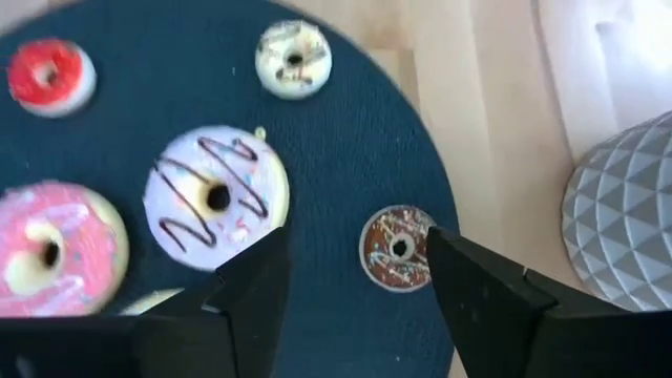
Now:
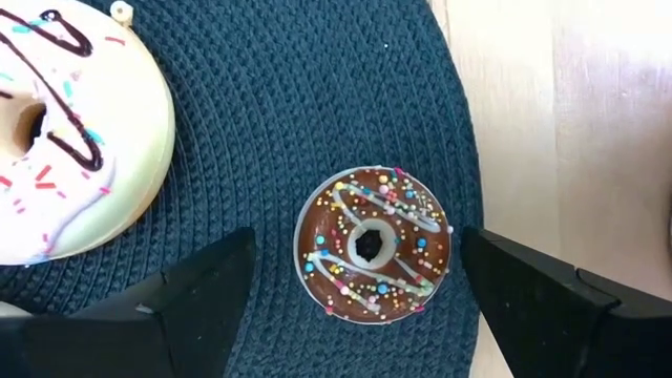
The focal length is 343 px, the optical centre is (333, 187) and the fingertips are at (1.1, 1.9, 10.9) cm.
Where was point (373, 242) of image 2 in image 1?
[401, 246]
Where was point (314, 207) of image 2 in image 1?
[371, 229]
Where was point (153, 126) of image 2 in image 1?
[285, 192]
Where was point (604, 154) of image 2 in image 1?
[522, 192]
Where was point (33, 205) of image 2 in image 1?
[235, 236]
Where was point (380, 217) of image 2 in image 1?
[405, 232]
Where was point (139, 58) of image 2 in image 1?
[274, 158]
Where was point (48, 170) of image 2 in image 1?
[242, 218]
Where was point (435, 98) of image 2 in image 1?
[427, 165]
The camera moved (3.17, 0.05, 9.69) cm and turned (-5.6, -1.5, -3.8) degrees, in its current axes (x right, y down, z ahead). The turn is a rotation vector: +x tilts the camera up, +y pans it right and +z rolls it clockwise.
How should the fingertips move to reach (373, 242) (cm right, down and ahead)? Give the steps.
Same point in image 1: (401, 246)
Lens distortion: small
Without the rotation = (401, 246) rotated by (5.6, 1.5, 3.8) degrees = (407, 217)
Shift in x = 407 − 373 = 34 px
Pixels from centre = 407 − 333 = 74 px
Depth = (focal length × move right − pixels from centre × move ahead) / shift = (343 × 3.17 − 74 × 9.69) / 34 = (1087.31 − 717.06) / 34 = 370.25 / 34 = 10.9 cm
Right of the camera = (x − centre x) × depth / focal length = (373 − 333) × 10.9 / 343 = 1.3 cm
Down from the camera = (y − centre y) × depth / focal length = (242 − 187) × 10.9 / 343 = 1.7 cm
Offset = (right, down, depth) − fingertips = (1.3, 1.7, 10.9) − (1.1, 1.9, 10.9) = (0.2, -0.2, 0.0) cm
Between the fingers? yes
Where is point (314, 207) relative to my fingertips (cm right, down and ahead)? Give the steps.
Same point in image 1: (371, 229)
Lens distortion: small
Without the rotation = (371, 229) rotated by (5.6, 1.5, 3.8) degrees = (378, 198)
Shift in x = 378 − 314 = 64 px
Pixels from centre = 378 − 333 = 45 px
Depth = (focal length × move right − pixels from centre × move ahead) / shift = (343 × 3.17 − 45 × 9.69) / 64 = (1087.31 − 436.05) / 64 = 651.26 / 64 = 10.2 cm
Right of the camera = (x − centre x) × depth / focal length = (314 − 333) × 10.2 / 343 = -0.6 cm
Down from the camera = (y − centre y) × depth / focal length = (207 − 187) × 10.2 / 343 = 0.6 cm
Offset = (right, down, depth) − fingertips = (-0.6, 0.6, 10.2) − (1.1, 1.9, 10.9) = (-1.7, -1.3, -0.7) cm
Between the fingers? maybe
